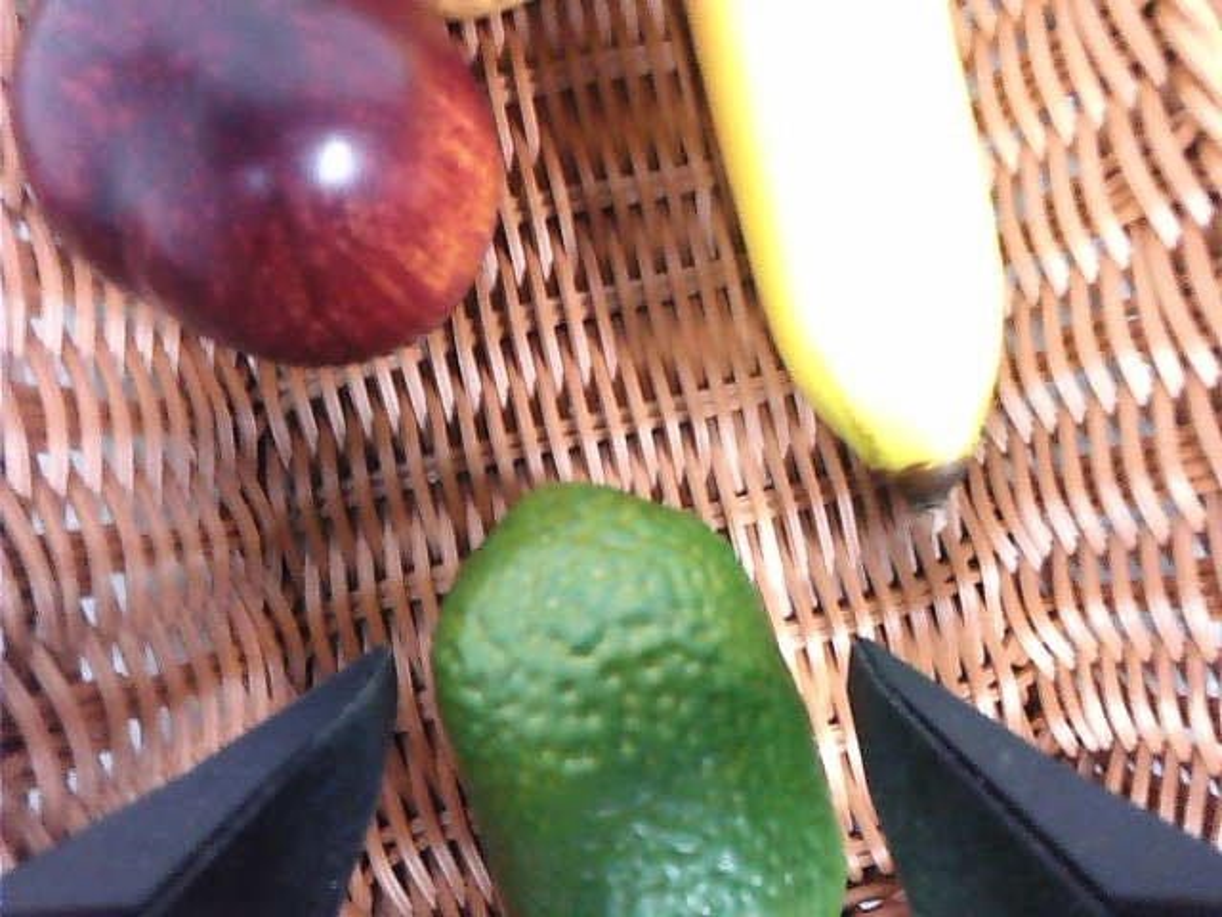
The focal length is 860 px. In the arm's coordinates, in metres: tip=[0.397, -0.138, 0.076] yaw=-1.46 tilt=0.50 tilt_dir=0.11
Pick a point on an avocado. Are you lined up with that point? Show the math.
Avocado: pixel (629, 728)
Where the gripper would land: (632, 667)
Error right in the image ≈ -0.001 m
Error up in the image ≈ -0.006 m
Image right, in the arm's axes = (cos(yaw), sin(yaw)) = (cos(-1.46), sin(-1.46)) = (0.111, -0.994)
Image up, in the arm's axes = (-sin(yaw), cos(yaw)) = (0.994, 0.111)
Move = error right × image right + error up × image up = -0.001 × (0.111, -0.994) + (-0.006) × (0.994, 0.111) = (-0.006, 0.000) m
Target = tip + move = (0.397, -0.138) + (-0.006, 0.000) = (0.391, -0.138) m
Length of the move = √((-0.006)² + 0.000²) = 0.006 m
Lined up (within 0.02 m)? 0.006 < 0.02, so yes
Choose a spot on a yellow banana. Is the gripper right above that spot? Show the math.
Yellow banana: pixel (858, 211)
Where the gripper would land: (632, 667)
Error right in the image ≈ 0.035 m
Error up in the image ≈ 0.069 m
Image right, in the arm's axes = (cos(yaw), sin(yaw)) = (cos(-1.46), sin(-1.46)) = (0.111, -0.994)
Image up, in the arm's axes = (-sin(yaw), cos(yaw)) = (0.994, 0.111)
Move = error right × image right + error up × image up = 0.035 × (0.111, -0.994) + 0.069 × (0.994, 0.111) = (0.072, -0.027) m
Target = tip + move = (0.397, -0.138) + (0.072, -0.027) = (0.469, -0.165) m
Length of the move = √(0.072² + (-0.027)²) = 0.077 m
Lined up (within 0.02 m)? 0.077 ≥ 0.02, so no
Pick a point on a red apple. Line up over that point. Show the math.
Red apple: pixel (249, 172)
Where the gripper would land: (632, 667)
Error right in the image ≈ -0.048 m
Error up in the image ≈ 0.065 m
Image right, in the arm's axes = (cos(yaw), sin(yaw)) = (cos(-1.46), sin(-1.46)) = (0.111, -0.994)
Image up, in the arm's axes = (-sin(yaw), cos(yaw)) = (0.994, 0.111)
Move = error right × image right + error up × image up = -0.048 × (0.111, -0.994) + 0.065 × (0.994, 0.111) = (0.059, 0.055) m
Target = tip + move = (0.397, -0.138) + (0.059, 0.055) = (0.456, -0.083) m
Length of the move = √(0.059² + 0.055²) = 0.081 m
Lined up before the move (within 0.02 m)? 0.081 ≥ 0.02, so no
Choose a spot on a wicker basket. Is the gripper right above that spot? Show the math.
Wicker basket: pixel (629, 363)
Where the gripper would land: (632, 667)
Error right in the image ≈ 0.000 m
Error up in the image ≈ 0.055 m
Image right, in the arm's axes = (cos(yaw), sin(yaw)) = (cos(-1.46), sin(-1.46)) = (0.111, -0.994)
Image up, in the arm's axes = (-sin(yaw), cos(yaw)) = (0.994, 0.111)
Move = error right × image right + error up × image up = 0.000 × (0.111, -0.994) + 0.055 × (0.994, 0.111) = (0.055, 0.006) m
Target = tip + move = (0.397, -0.138) + (0.055, 0.006) = (0.452, -0.132) m
Length of the move = √(0.055² + 0.006²) = 0.055 m
Lined up (within 0.02 m)? 0.055 ≥ 0.02, so no
